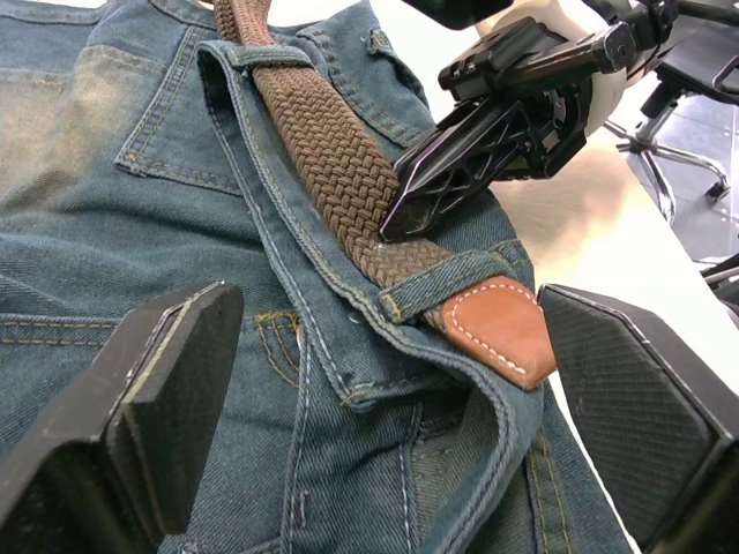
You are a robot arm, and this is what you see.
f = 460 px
Report the point-to-point distance between the point at column 428, row 336 and the shorts seen at column 139, row 289.
A. 10cm
B. 18cm
C. 6cm
A
Report the point-to-point distance between the point at column 573, row 260 and the point at column 361, row 457.
A. 23cm
B. 52cm
C. 35cm
D. 16cm
D
Report the point-to-point distance between the point at column 402, row 180 and the point at column 155, row 147.
A. 47cm
B. 95cm
C. 23cm
D. 11cm
D
Report the point-to-point distance between the point at column 88, row 21 and the point at column 180, row 374.
A. 48cm
B. 28cm
B
Now determine: the shorts seen at column 139, row 289 or the point at column 180, row 374, which is farther from the camera?
A. the point at column 180, row 374
B. the shorts seen at column 139, row 289
B
